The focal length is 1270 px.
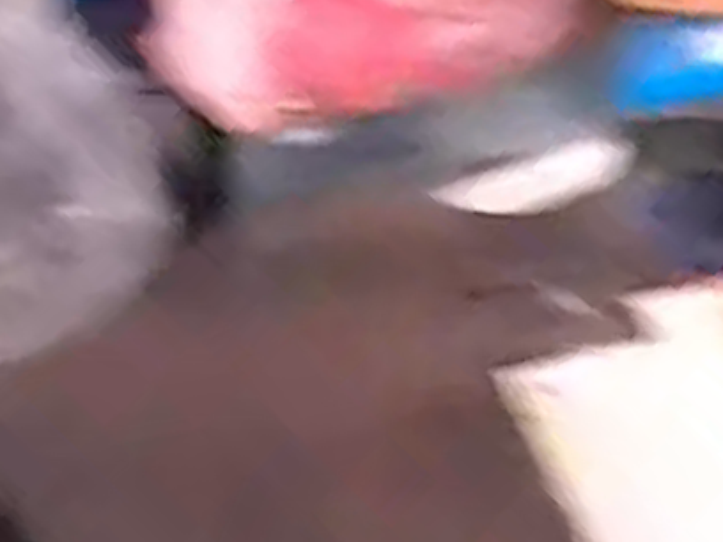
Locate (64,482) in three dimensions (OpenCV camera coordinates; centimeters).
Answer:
(-20.0, 14.3, 85.1)

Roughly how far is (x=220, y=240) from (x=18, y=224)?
143 mm

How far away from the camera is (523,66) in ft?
3.011

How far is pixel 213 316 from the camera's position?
88.9 centimetres

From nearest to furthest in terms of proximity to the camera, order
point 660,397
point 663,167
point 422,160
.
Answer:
point 660,397
point 422,160
point 663,167

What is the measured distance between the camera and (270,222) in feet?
2.963

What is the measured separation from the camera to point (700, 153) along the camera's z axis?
1.565 meters

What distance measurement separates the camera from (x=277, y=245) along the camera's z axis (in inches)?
35.45

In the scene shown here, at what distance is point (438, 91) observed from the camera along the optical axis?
0.882 m

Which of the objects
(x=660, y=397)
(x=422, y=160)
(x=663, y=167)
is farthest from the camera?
(x=663, y=167)

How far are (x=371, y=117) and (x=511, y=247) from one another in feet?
0.444

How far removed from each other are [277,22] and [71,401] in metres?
0.291

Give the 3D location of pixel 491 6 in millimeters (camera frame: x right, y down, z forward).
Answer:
(85, -174, 842)

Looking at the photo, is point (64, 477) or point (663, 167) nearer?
point (64, 477)

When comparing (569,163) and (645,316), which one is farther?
(569,163)

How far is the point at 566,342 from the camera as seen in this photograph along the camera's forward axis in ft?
2.860

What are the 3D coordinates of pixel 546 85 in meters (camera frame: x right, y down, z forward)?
(0.137, -0.138, 0.953)

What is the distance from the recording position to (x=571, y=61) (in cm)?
94.6

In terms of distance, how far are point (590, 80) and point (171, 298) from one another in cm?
35.7

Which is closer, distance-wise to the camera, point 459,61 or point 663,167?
point 459,61

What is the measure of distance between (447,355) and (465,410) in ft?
0.130

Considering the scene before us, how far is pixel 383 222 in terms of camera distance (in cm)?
90.8

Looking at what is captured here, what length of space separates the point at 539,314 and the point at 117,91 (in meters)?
0.335
